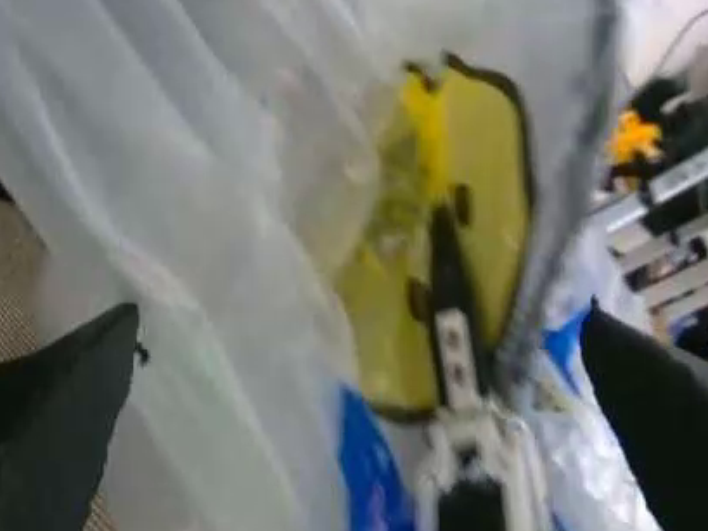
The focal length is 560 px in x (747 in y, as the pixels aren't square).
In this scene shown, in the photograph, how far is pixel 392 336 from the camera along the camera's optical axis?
8.95 inches

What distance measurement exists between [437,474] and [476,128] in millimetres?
94

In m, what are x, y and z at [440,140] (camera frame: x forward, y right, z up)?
(0.210, 0.031, 0.033)

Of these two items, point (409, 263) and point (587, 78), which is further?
point (409, 263)

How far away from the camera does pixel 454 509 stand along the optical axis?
19.7cm

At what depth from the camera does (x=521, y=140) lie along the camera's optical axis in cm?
19.8

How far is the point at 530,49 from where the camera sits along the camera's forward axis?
7.27 inches

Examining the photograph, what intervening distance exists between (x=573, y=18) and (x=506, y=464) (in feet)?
0.365

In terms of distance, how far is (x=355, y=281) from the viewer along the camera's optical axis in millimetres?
227

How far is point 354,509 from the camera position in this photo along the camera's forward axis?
19.2 centimetres

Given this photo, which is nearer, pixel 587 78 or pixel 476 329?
pixel 587 78

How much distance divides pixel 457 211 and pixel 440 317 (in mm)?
32

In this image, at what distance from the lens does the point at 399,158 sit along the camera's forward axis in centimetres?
21.5

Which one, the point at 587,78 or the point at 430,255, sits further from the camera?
the point at 430,255

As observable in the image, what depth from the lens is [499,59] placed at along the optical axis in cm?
19.0

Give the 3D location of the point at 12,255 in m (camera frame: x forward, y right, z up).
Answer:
(0.534, -0.337, 0.008)

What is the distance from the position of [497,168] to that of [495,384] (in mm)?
63

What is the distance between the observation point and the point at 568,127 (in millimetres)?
189

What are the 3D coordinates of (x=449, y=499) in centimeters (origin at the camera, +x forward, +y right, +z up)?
(19.9, 3.4, -6.3)

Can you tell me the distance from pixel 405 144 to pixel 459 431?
8.2 cm
